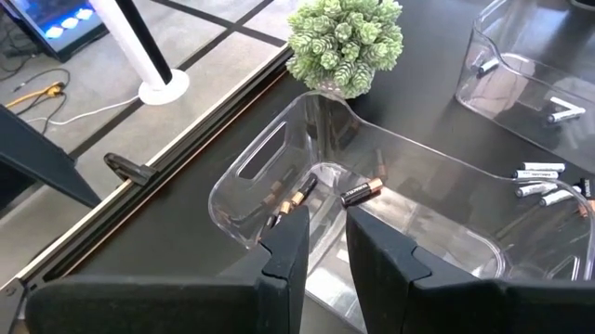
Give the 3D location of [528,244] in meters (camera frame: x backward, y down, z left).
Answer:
(-0.245, 0.062, -0.188)

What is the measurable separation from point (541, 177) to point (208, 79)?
1.795 metres

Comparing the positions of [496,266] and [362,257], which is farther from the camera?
[496,266]

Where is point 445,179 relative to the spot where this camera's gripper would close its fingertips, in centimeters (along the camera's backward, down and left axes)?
(-16.1, -1.0, -12.1)

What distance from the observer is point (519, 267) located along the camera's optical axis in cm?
26.6

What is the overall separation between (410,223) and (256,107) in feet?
0.879

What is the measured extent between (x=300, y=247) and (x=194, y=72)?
2.016 metres

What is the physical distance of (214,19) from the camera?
221.2 centimetres

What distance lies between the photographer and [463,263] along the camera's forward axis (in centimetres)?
28.7

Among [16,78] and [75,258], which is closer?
[75,258]

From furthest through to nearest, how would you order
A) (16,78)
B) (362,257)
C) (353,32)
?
1. (16,78)
2. (353,32)
3. (362,257)

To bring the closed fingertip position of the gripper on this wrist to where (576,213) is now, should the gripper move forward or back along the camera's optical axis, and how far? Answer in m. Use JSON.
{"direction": "forward", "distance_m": 0.091}

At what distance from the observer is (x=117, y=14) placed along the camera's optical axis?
4.553ft

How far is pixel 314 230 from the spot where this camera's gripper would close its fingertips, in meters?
0.220

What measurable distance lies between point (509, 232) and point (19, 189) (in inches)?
76.64

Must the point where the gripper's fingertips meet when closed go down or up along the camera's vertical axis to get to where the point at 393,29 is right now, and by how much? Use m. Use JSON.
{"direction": "up", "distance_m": 0.182}

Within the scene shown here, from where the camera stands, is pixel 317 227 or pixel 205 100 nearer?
pixel 317 227

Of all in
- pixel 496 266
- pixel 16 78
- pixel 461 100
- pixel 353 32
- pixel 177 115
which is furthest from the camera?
pixel 16 78

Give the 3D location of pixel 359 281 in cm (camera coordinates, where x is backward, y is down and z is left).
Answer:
(-8.7, 3.3, -1.7)

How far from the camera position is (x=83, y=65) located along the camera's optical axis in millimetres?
2070

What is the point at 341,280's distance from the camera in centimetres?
29.4

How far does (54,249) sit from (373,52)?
0.419 m

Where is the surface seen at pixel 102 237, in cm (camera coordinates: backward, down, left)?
(-35.2, 8.0, 23.3)

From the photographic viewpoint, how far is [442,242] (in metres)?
0.303

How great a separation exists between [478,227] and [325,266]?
0.152 metres

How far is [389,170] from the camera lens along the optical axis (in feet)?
1.022

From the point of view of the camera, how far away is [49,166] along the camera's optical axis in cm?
112.5
